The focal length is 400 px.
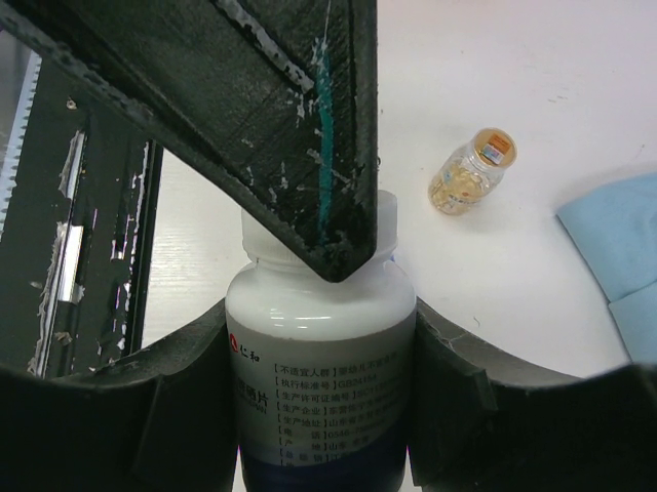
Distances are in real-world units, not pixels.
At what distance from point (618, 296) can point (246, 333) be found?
423 millimetres

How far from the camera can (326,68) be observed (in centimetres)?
6.4

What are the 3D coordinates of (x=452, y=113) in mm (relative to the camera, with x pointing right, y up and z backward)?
(142, 154, -457)

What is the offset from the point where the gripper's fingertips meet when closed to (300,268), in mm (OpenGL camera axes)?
(-4, 12, 60)

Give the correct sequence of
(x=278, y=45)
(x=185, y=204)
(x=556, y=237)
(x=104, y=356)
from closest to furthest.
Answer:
(x=278, y=45), (x=104, y=356), (x=185, y=204), (x=556, y=237)

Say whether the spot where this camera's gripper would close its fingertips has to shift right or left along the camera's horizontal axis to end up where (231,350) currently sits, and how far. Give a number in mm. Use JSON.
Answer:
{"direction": "left", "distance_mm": 22}

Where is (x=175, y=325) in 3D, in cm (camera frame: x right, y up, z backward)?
(-13.4, -6.8, -34.8)

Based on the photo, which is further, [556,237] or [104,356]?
[556,237]

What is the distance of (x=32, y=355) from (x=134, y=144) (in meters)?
0.21

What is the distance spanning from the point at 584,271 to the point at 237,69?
1.483 feet

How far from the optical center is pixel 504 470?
0.06 m

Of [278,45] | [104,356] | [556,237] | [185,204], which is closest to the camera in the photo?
[278,45]

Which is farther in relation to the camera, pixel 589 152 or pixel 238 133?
pixel 589 152

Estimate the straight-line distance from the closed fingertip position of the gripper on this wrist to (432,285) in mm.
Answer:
262

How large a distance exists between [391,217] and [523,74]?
49.8 cm

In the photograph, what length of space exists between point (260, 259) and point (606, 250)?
1.343ft

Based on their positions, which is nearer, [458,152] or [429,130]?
[458,152]

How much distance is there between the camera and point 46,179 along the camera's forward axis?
0.37m

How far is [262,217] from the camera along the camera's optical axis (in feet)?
0.25

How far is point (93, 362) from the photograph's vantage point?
0.33 metres

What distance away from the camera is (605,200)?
0.39 metres

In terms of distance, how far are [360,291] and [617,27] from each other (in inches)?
26.06

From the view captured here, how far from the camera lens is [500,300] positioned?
393 millimetres

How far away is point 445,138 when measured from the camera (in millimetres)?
444

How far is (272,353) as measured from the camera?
0.290 ft

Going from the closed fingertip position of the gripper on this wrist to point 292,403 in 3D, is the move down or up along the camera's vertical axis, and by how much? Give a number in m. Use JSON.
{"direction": "down", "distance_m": 0.019}

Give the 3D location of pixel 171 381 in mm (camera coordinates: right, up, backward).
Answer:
(-27, -23, -68)
